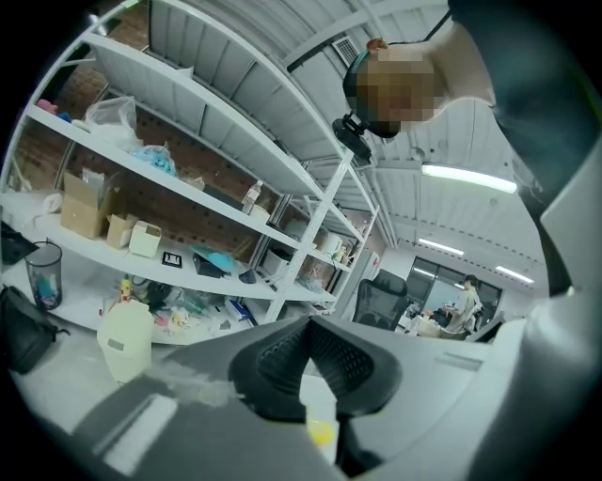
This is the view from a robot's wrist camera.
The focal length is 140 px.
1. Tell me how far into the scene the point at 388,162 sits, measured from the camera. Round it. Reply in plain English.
In this image, the depth of the point at 388,162 is roughly 71 in.
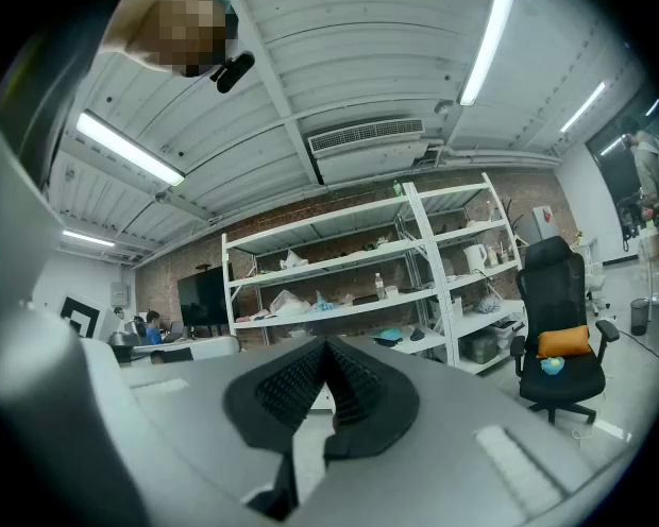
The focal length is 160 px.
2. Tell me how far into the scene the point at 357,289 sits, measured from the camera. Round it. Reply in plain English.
In this image, the depth of the point at 357,289 is roughly 73 in.
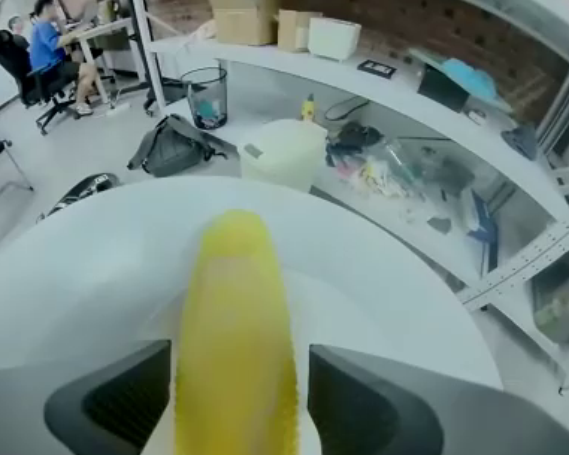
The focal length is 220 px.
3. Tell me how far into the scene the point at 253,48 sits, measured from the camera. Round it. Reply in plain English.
In this image, the depth of the point at 253,48 is roughly 28 in.
